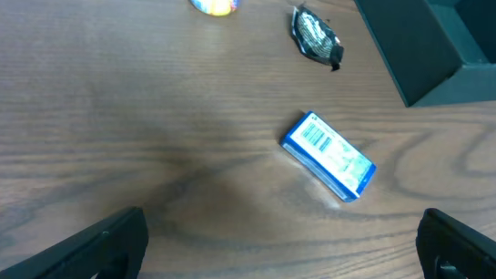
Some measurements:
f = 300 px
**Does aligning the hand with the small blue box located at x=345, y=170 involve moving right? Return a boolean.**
true

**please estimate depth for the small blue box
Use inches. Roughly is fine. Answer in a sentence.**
The depth of the small blue box is 9 inches.

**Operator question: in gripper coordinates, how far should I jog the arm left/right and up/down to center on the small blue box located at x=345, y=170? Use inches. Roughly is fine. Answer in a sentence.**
The sideways and vertical offset from the gripper's axis to the small blue box located at x=345, y=170 is 2 inches right and 3 inches down.

